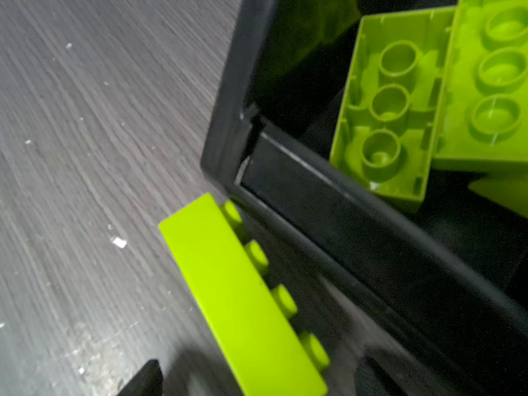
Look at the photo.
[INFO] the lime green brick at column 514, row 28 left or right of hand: right
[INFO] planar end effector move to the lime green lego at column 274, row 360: 0.2 inches to the right / 0.9 inches up
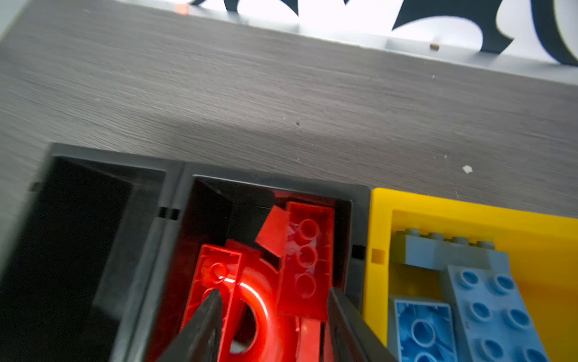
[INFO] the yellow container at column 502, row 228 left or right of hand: right
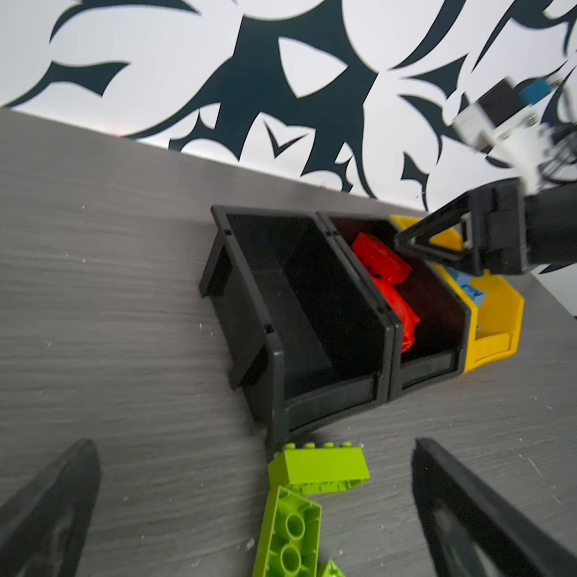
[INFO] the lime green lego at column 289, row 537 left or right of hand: right
